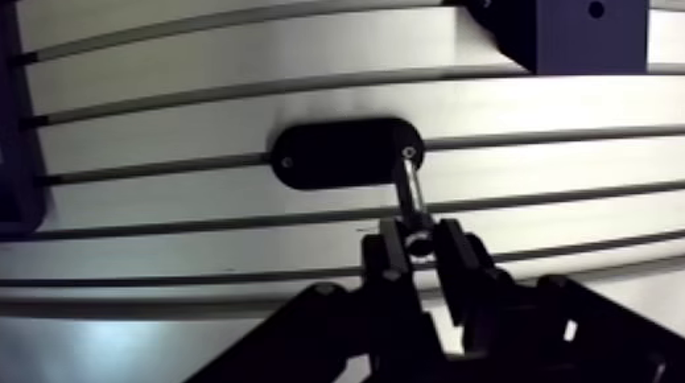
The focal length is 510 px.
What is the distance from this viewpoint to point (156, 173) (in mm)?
359

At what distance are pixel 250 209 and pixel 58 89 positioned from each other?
17.2 cm

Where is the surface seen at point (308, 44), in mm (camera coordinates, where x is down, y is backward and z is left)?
(-95, -318, 22)

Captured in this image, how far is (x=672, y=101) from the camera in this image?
1.086 feet

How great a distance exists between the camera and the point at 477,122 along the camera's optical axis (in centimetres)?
34.1

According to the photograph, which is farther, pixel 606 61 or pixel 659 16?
pixel 659 16

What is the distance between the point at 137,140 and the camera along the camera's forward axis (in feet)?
1.132

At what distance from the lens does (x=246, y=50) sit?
0.319 metres

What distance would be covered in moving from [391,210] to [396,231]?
0.678ft

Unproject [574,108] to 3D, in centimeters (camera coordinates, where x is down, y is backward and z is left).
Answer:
(-5.9, -33.6, -16.8)

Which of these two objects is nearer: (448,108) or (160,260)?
(448,108)

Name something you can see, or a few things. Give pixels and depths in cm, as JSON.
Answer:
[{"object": "bolt", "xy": [411, 194], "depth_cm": 19.2}, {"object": "counter", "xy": [236, 41], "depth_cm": 31.6}]

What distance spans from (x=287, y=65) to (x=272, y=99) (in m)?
0.026

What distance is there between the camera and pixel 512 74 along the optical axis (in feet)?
1.086

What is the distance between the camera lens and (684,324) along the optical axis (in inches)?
16.31

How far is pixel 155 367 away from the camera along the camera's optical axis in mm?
428

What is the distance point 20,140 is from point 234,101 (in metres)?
0.176

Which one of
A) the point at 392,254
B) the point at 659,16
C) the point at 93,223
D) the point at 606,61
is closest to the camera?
the point at 392,254
